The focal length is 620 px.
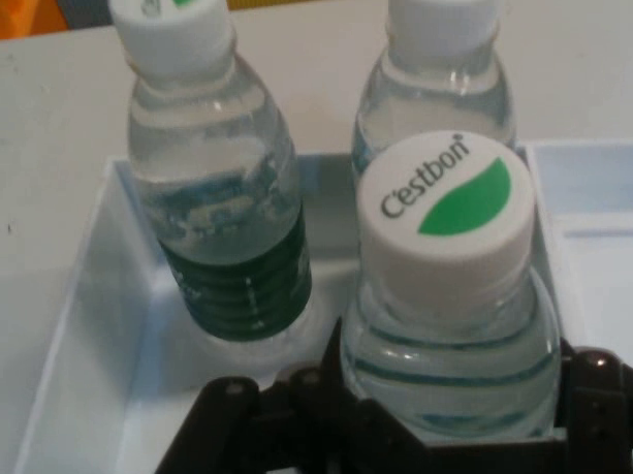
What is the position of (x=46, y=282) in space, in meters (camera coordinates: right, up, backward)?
(-0.151, -0.026, -0.355)

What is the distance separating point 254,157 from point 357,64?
0.260 meters

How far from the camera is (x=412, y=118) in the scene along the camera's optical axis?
0.662 feet

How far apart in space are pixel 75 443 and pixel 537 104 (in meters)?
0.334

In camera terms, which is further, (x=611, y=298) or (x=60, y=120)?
(x=60, y=120)

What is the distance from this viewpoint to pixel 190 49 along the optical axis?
7.12 inches

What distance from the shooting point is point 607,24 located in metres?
0.453

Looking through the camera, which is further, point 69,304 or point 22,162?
point 22,162

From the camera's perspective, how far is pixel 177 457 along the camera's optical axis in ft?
0.361

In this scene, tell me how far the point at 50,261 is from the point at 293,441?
11.00 inches

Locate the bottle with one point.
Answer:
[446, 332]

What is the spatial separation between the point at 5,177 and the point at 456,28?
1.092ft

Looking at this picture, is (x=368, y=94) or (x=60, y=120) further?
(x=60, y=120)

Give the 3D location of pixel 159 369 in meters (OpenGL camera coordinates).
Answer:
(-0.078, -0.066, -0.315)

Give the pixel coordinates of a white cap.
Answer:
(446,212)

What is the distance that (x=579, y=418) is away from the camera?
0.357ft

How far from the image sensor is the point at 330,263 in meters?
0.344

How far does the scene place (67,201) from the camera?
39.1cm

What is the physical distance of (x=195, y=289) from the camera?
0.252m
